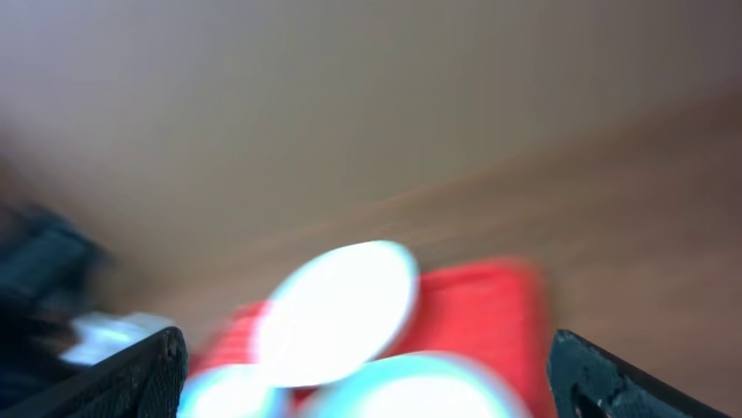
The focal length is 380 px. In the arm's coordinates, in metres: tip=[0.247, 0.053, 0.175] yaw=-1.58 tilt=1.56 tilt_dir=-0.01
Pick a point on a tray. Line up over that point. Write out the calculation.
Tray: pixel (487, 303)
Going straight down, the gripper lands: below the picture
Error right in the picture ~ 0.016 m
Error up in the picture ~ 0.202 m
Picture right, in the arm's axes = (cos(yaw), sin(yaw)) = (cos(-1.58), sin(-1.58)) = (-0.009, -1.000)
Picture up, in the arm's axes = (-sin(yaw), cos(yaw)) = (1.000, -0.009)
Move = error right * picture right + error up * picture up = 0.016 * (-0.009, -1.000) + 0.202 * (1.000, -0.009) = (0.202, -0.018) m
Goal = tip + move = (0.247, 0.053) + (0.202, -0.018) = (0.449, 0.035) m
Distance to move = sqrt(0.202**2 + (-0.018)**2) = 0.203 m
Lined up before moving (within 0.02 m)? 0.203 >= 0.02, so no
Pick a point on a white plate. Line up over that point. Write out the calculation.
White plate: pixel (336, 308)
Going straight down, the gripper lands: below the picture
Error right in the picture ~ -0.148 m
Error up in the picture ~ 0.285 m
Picture right, in the arm's axes = (cos(yaw), sin(yaw)) = (cos(-1.58), sin(-1.58)) = (-0.009, -1.000)
Picture up, in the arm's axes = (-sin(yaw), cos(yaw)) = (1.000, -0.009)
Move = error right * picture right + error up * picture up = -0.148 * (-0.009, -1.000) + 0.285 * (1.000, -0.009) = (0.286, 0.145) m
Goal = tip + move = (0.247, 0.053) + (0.286, 0.145) = (0.533, 0.198) m
Distance to move = sqrt(0.286**2 + 0.145**2) = 0.321 m
Lined up before moving (within 0.02 m)? 0.321 >= 0.02, so no
